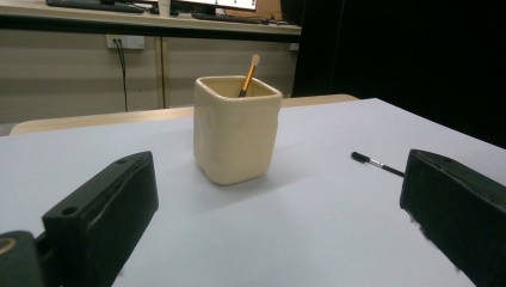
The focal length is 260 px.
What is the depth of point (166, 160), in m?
0.338
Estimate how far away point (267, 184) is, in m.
0.319
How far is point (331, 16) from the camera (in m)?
1.394
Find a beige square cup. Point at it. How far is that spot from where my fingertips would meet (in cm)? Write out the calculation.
Where the fingertips would meet: at (277, 158), depth ≈ 11.2 cm
Beige square cup: at (234, 120), depth ≈ 26.1 cm
Ahead = object depth − fingertip depth = 26.1 − 11.2 = 14.9 cm
Right of the fingertips ≈ -2.9 cm
Down from the fingertips ≈ -3.0 cm
Distance = √(ahead² + right² + down²) = √(14.9² + (-2.9)² + (-3.0)²) = 15.5 cm
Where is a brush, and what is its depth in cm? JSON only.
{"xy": [255, 59], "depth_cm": 32.9}
